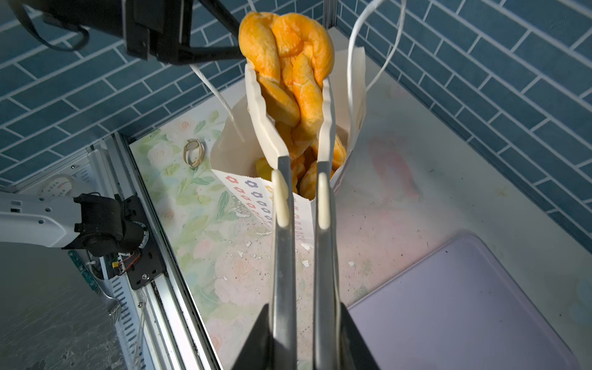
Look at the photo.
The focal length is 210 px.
The depth of the surface at (90, 19) is 15 centimeters.
The z-distance from the camera to the surface at (527, 156) is 44 centimeters.
From where the picture was taken, the surface at (277, 51) is about 16 centimeters away.
A string stretched from the surface at (111, 158) to the surface at (76, 227) would measure 32 centimeters.
